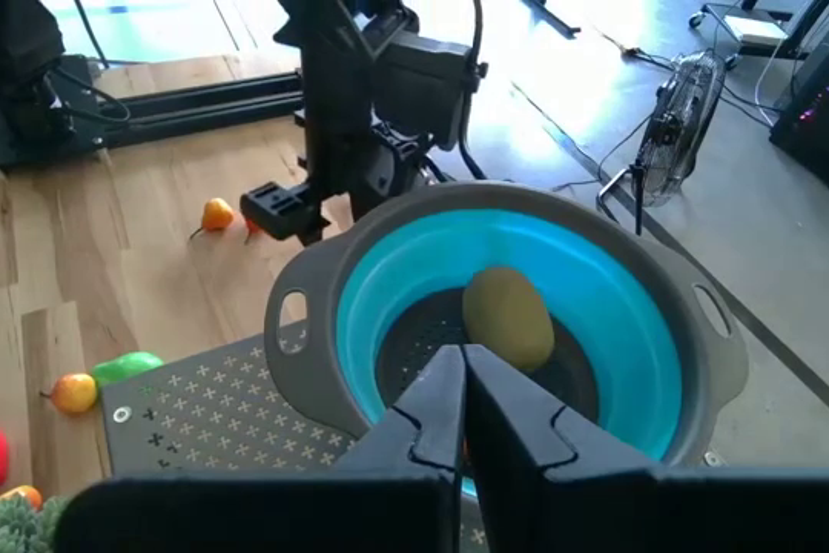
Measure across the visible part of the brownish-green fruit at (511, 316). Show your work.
Real span ~ 6.2 cm
Edge pixels: (465, 289), (553, 340)
Span in the image = sqrt((553 - 465)**2 + (340 - 289)**2) = 102 px
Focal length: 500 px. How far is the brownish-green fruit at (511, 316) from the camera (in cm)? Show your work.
Depth = focal length * real span / span in the image = 500 * 6.2 / 102 = 30.4 cm
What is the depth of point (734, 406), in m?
1.487
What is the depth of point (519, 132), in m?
2.248
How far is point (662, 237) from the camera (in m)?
1.922
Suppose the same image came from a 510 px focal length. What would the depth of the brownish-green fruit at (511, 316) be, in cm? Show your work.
Depth = focal length * real span / span in the image = 510 * 6.2 / 102 = 31.0 cm
